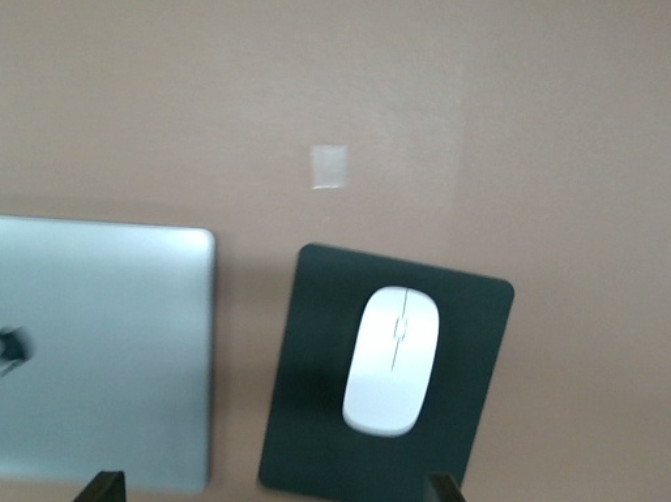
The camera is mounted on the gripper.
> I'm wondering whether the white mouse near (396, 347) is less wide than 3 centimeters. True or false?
False.
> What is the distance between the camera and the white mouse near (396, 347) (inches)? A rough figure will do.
The white mouse near (396, 347) sits about 15 inches away.
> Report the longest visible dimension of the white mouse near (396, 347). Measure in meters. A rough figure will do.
Looks like 0.12 meters.
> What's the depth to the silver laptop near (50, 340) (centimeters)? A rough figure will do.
Approximately 38 centimeters.
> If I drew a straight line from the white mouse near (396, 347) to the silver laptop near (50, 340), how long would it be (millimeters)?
Somewhere around 260 millimeters.
